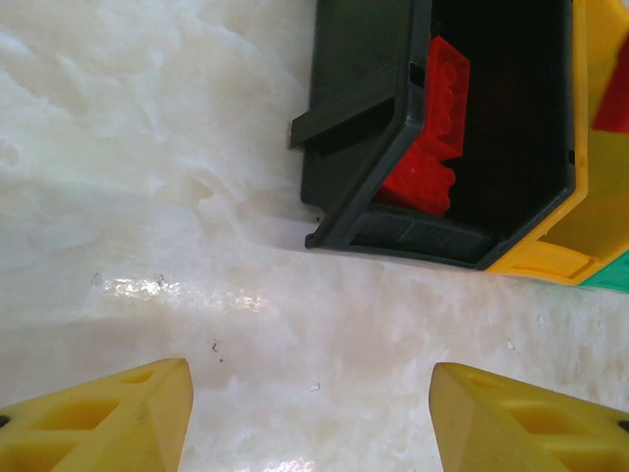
Seen from the camera, the surface at (368, 81) lies at a depth of 5.6 in.
A straight line from the surface at (99, 428) to the surface at (563, 326) would be 15.2 in long.
The camera's distance to the surface at (99, 428) comes out to 2.4 in.
Taking depth into account, the surface at (178, 351) and the surface at (104, 457) are 4.0 in apart.
The surface at (197, 342) has a depth from the camera of 6.3 in.
The image puts the surface at (563, 326) at a depth of 13.4 in.
